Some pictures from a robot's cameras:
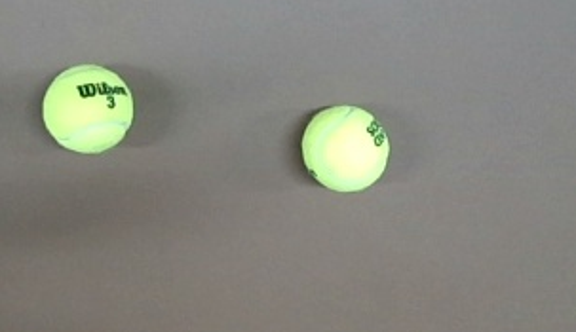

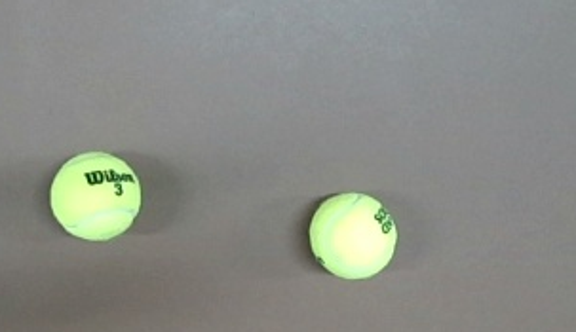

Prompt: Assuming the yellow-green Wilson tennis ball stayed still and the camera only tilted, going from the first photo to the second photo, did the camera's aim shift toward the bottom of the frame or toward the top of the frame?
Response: Toward the top of the frame.

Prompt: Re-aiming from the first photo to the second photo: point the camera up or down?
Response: Up.

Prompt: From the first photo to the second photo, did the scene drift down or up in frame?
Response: Down.

